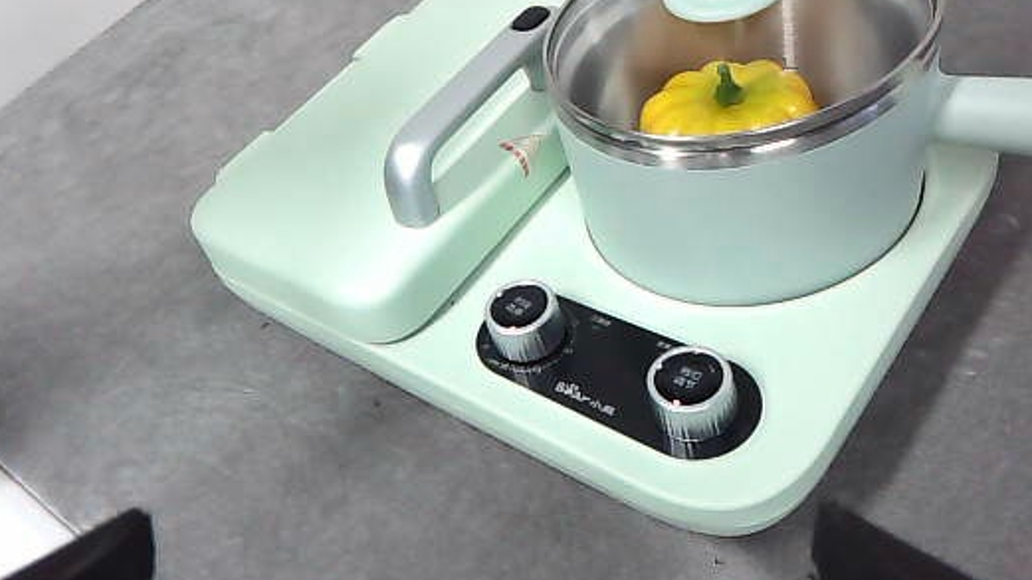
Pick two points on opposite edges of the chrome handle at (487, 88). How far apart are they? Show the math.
Real size ≈ 12.7 cm
Edges: (391, 206), (550, 13)
Apparent size = sqrt((550 - 391)^2 + (206 - 13)^2) = 250 px
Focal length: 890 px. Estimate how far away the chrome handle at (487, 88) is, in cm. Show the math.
Distance from the camera = focal length * real size / apparent size = 890 * 12.7 / 250 = 45.2 cm
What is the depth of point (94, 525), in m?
0.482
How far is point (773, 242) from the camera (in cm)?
35.7
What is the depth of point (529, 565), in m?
0.395
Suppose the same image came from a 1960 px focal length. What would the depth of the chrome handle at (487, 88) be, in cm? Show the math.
Distance from the camera = focal length * real size / apparent size = 1960 * 12.7 / 250 = 99.6 cm
